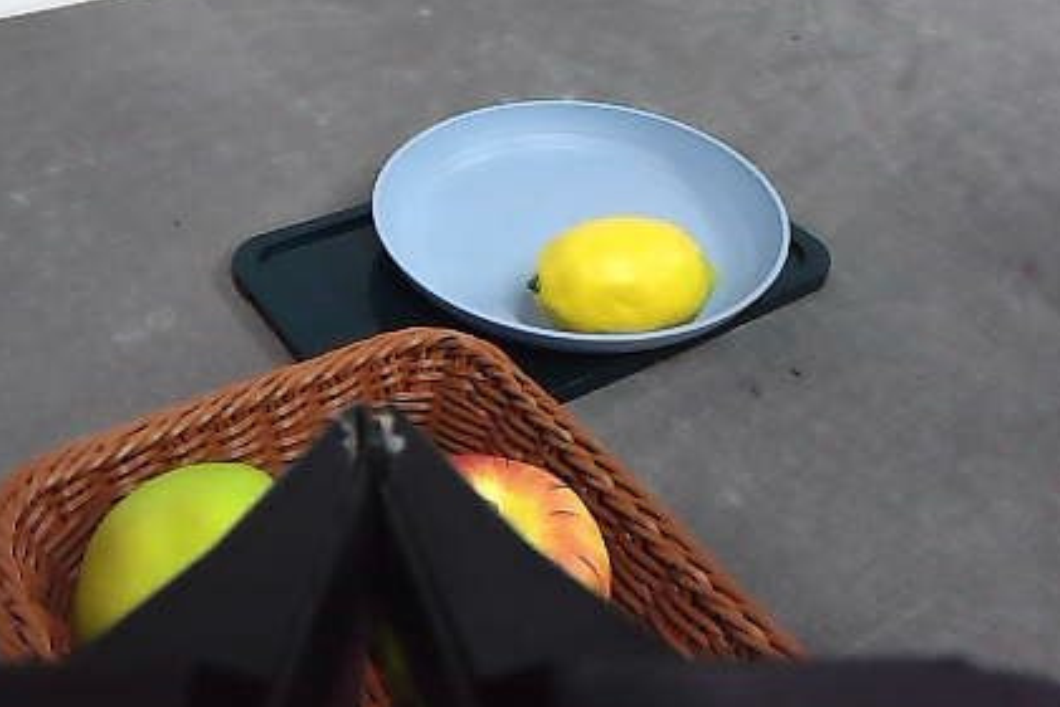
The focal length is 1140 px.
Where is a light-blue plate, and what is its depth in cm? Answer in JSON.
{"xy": [489, 184], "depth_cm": 62.8}
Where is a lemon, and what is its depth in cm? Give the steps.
Position in the image: (623, 272)
Opposite edges: (537, 274), (713, 274)
Size in pixels = 713 - 537 = 176 px
True size ~ 7.7 cm
Distance = focal length * true size / size in pixels = 1140 * 7.7 / 176 = 49.9 cm
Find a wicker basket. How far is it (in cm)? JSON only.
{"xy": [456, 386], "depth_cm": 43.2}
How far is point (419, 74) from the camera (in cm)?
74.0
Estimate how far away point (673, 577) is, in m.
0.352
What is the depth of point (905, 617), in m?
0.410
